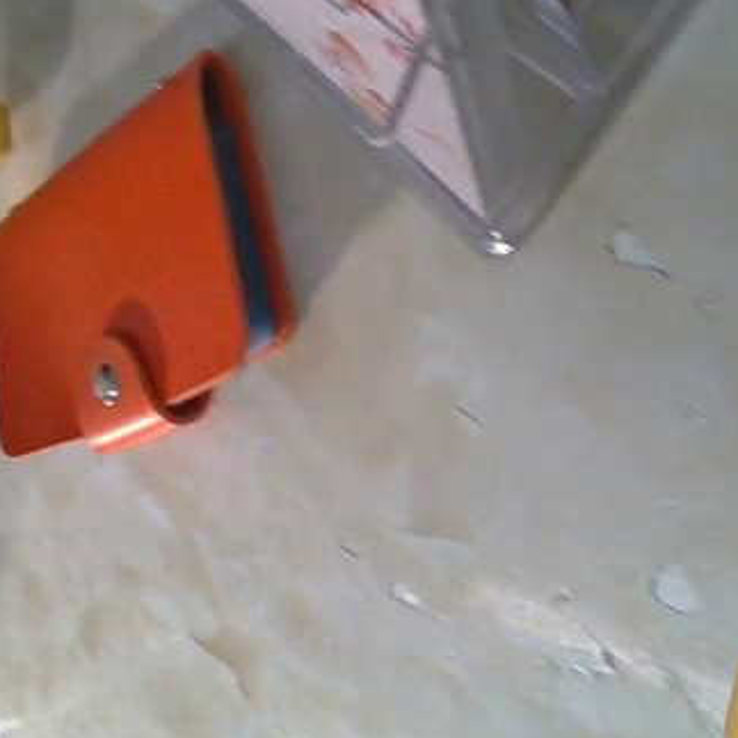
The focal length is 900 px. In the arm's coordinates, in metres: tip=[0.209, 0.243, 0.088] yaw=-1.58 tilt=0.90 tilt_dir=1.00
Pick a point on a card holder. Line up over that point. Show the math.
Card holder: at (126, 289)
Where the gripper would land: (635, 564)
Gap right in the image ≈ -0.118 m
Gap up in the image ≈ 0.049 m
Image right, in the arm's axes = (cos(yaw), sin(yaw)) = (cos(-1.58), sin(-1.58)) = (-0.009, -1.000)
Image up, in the arm's axes = (-sin(yaw), cos(yaw)) = (1.000, -0.009)
Move = gap right × image right + gap up × image up = -0.118 × (-0.009, -1.000) + 0.049 × (1.000, -0.009) = (0.050, 0.118) m
New position = tip + move = (0.209, 0.243) + (0.050, 0.118) = (0.259, 0.361) m
Distance to move = √(0.050² + 0.118²) = 0.128 m
Lined up before moving (within 0.02 m)? 0.128 ≥ 0.02, so no
